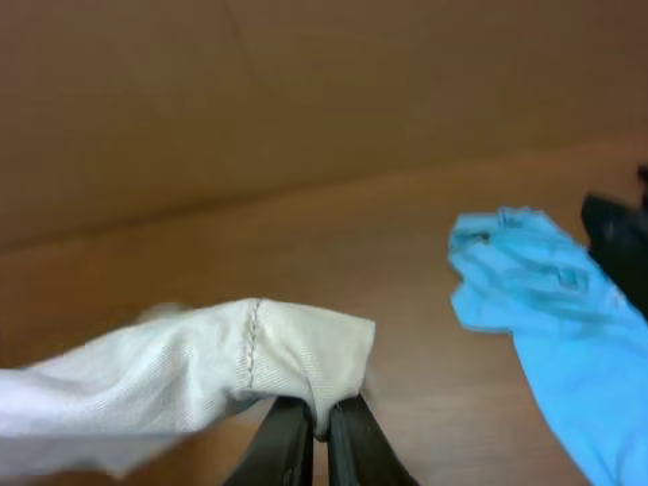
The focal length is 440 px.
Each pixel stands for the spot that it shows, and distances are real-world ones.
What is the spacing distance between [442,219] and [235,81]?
0.358 m

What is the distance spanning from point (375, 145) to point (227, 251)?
0.299 meters

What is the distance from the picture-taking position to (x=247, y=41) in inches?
21.08

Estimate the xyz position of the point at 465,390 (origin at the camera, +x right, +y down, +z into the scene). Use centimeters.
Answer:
(16.9, 17.8, 52.7)

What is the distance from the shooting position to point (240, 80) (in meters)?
0.582

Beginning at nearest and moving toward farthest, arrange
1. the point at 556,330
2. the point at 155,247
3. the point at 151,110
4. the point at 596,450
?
1. the point at 596,450
2. the point at 556,330
3. the point at 151,110
4. the point at 155,247

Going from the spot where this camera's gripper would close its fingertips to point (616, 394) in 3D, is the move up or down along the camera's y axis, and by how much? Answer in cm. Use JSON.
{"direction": "down", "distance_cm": 13.1}

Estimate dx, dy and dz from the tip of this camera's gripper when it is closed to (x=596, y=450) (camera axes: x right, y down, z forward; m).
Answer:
(0.287, 0.184, 0.366)

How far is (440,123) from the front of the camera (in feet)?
2.164

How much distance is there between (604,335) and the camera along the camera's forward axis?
49.9cm

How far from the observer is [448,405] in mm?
522

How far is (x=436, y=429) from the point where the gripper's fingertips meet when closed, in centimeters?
47.3

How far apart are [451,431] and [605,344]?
200mm

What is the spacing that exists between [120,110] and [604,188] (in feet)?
2.293

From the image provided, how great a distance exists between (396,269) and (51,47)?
0.531m

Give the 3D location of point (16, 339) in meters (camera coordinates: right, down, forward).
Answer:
(-0.522, 0.164, 0.732)

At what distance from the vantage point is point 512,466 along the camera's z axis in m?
0.474

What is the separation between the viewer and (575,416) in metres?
0.482

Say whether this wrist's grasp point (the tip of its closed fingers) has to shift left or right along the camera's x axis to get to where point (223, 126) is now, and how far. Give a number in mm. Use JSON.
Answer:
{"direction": "left", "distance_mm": 147}

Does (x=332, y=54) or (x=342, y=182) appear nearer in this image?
(x=332, y=54)

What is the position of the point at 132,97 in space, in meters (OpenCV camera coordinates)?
(-0.262, -0.199, 0.595)

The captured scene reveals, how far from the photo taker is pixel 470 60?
1.882 ft

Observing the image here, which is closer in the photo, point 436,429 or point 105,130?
point 436,429

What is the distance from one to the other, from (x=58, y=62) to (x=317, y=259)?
1.429 ft

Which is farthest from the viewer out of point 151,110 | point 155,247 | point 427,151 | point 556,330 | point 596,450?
point 155,247

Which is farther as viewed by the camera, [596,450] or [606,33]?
[606,33]

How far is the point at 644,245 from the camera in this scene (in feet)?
1.814
